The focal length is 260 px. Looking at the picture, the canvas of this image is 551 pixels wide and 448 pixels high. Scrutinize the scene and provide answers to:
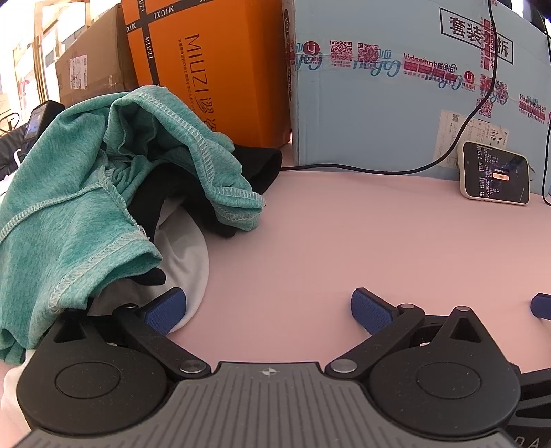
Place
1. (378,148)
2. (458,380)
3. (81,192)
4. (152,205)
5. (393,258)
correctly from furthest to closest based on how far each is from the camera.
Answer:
(378,148), (393,258), (152,205), (81,192), (458,380)

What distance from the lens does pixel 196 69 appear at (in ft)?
0.877

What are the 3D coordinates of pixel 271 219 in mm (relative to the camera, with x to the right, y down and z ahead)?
(3, -10, 228)

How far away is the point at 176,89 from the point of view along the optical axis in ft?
0.977

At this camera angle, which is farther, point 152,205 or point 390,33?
point 390,33

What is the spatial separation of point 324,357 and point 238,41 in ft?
0.983

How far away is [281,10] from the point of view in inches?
9.18

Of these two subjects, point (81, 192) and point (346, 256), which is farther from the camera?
point (346, 256)

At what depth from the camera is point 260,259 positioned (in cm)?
18.8

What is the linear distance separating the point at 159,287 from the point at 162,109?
0.105 metres

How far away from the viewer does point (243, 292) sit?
164 millimetres

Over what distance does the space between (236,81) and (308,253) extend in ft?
0.699

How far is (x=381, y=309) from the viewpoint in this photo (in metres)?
0.106

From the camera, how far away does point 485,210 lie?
0.224 m

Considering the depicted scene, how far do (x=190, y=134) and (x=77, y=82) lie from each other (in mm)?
506

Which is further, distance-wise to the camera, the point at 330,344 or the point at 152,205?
the point at 152,205

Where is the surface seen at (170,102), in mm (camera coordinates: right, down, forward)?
(-66, -88, 151)

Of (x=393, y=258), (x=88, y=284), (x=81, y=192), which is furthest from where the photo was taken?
(x=393, y=258)

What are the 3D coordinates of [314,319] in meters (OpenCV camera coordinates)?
(0.028, 0.052, 0.144)

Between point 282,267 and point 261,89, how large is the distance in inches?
8.42

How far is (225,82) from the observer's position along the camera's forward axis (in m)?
0.267

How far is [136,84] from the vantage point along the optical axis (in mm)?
314

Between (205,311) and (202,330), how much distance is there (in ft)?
0.046
